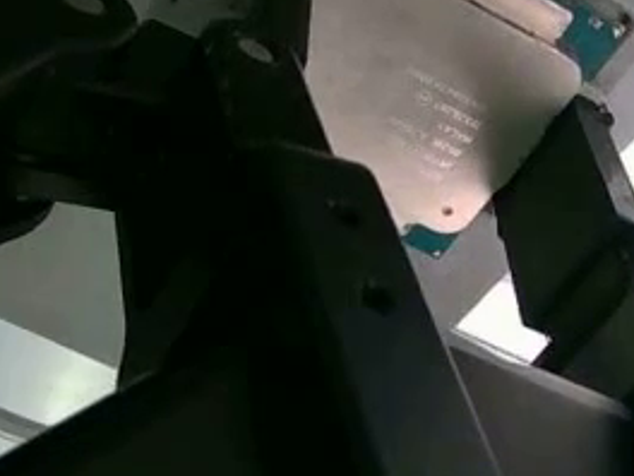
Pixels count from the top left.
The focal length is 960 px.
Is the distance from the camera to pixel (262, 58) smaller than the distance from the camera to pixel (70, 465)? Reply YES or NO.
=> NO.
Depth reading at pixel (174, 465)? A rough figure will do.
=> 71 millimeters.
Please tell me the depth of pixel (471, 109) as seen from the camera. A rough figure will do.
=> 149 millimeters.
